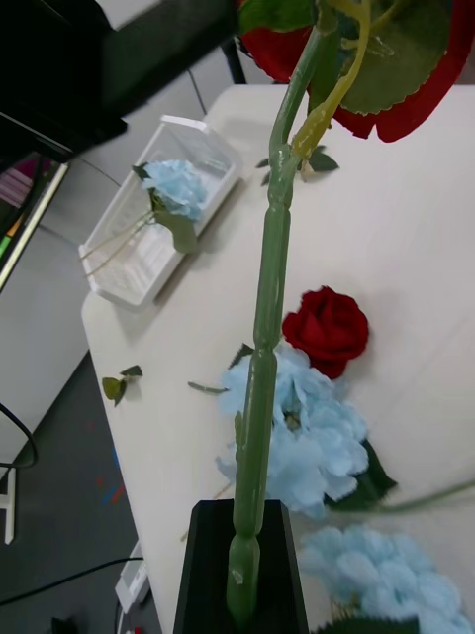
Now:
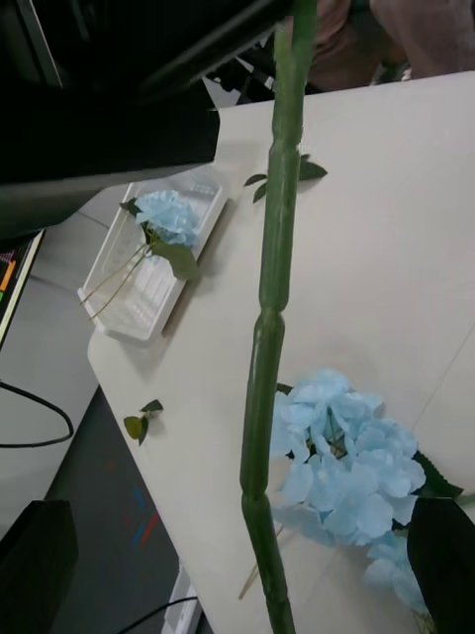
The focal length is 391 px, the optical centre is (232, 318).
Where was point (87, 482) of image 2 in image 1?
[67, 436]
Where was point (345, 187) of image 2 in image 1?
[353, 184]
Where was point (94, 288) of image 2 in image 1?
[95, 247]
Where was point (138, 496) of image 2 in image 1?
[113, 457]
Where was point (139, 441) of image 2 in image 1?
[114, 402]
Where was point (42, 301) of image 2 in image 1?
[47, 253]
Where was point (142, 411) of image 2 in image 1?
[121, 374]
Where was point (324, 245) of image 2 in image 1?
[321, 238]
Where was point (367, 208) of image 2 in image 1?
[370, 208]
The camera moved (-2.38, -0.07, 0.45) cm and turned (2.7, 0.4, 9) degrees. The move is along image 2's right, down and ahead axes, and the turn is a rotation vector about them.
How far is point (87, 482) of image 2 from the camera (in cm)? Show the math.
In image 1: (67, 436)
Lens distortion: small
Without the rotation = (67, 436) rotated by (-2.7, -0.4, -9) degrees = (83, 482)
Parallax in x = 83 - 87 = -4 px, too small to triangulate
Depth by eye ≈ 241.8 cm
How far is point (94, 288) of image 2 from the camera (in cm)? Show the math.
In image 1: (95, 247)
Lens distortion: small
Without the rotation = (95, 247) rotated by (-2.7, -0.4, -9) degrees = (85, 288)
Parallax in x = 85 - 94 = -9 px, too small to triangulate
Depth by eye ≈ 90.6 cm
